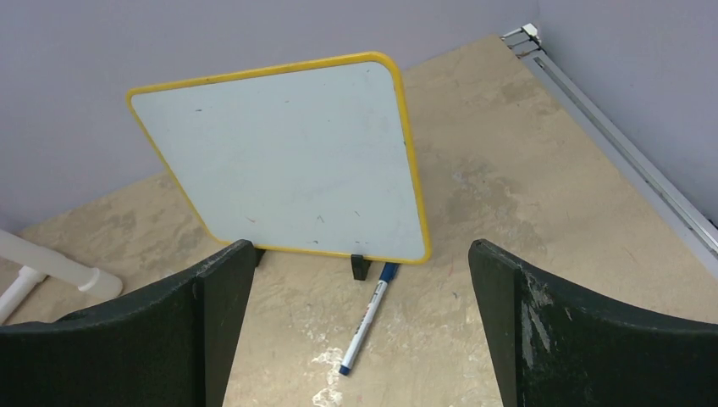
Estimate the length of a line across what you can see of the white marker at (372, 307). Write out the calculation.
Actual size ≈ 12.0 cm
Opposite edges: (343, 374), (392, 263)
Apparent size = √((392 − 343)² + (374 − 263)²) = 121 px
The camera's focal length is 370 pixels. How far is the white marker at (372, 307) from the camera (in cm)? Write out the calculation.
Distance from the camera = focal length × actual size ÷ apparent size = 370 × 12.0 ÷ 121 = 36.7 cm
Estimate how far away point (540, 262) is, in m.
0.356
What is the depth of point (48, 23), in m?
0.471
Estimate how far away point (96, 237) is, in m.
0.615
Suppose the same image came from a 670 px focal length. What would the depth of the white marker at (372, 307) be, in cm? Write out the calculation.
Distance from the camera = focal length × actual size ÷ apparent size = 670 × 12.0 ÷ 121 = 66.4 cm
